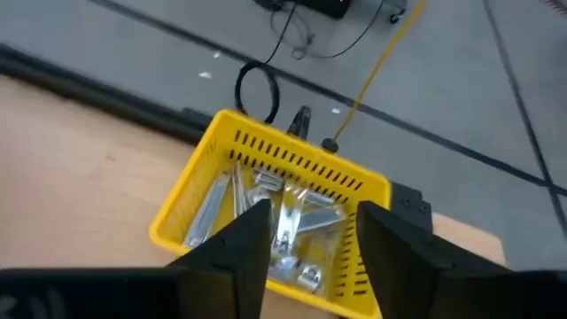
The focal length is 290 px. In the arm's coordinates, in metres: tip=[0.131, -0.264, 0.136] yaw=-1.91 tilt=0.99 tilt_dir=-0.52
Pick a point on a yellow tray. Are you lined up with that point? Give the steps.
Yellow tray: at (191, 213)
Where the gripper would land, going straight down: (252, 282)
Error right in the picture ≈ -0.051 m
Error up in the picture ≈ 0.042 m
Picture right, in the arm's axes = (cos(yaw), sin(yaw)) = (cos(-1.91), sin(-1.91)) = (-0.333, -0.943)
Picture up, in the arm's axes = (-sin(yaw), cos(yaw)) = (0.943, -0.333)
Move = error right · picture right + error up · picture up = -0.051 · (-0.333, -0.943) + 0.042 · (0.943, -0.333) = (0.057, 0.034) m
New position = tip + move = (0.131, -0.264) + (0.057, 0.034) = (0.188, -0.230) m
Length of the move = √(0.057² + 0.034²) = 0.066 m
Lined up (within 0.02 m)? 0.066 ≥ 0.02, so no
